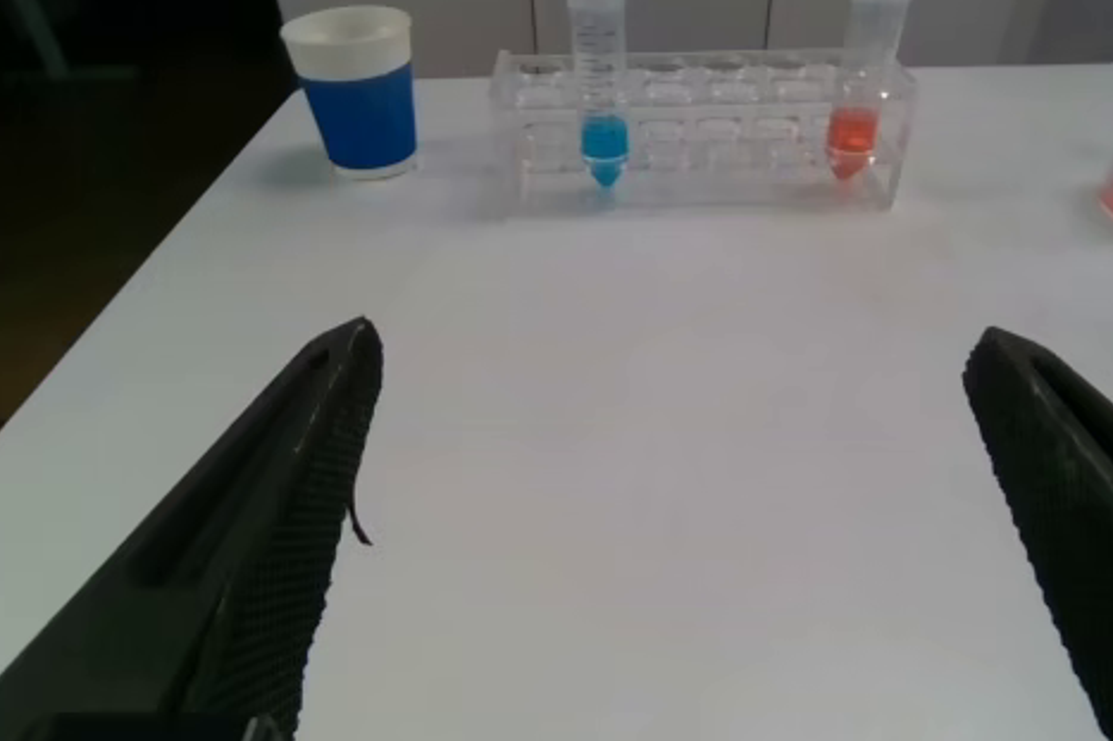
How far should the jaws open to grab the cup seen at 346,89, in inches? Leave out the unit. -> 2.5
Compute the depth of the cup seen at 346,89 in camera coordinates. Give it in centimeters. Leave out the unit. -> 46.5
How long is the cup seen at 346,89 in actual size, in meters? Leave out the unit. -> 0.107
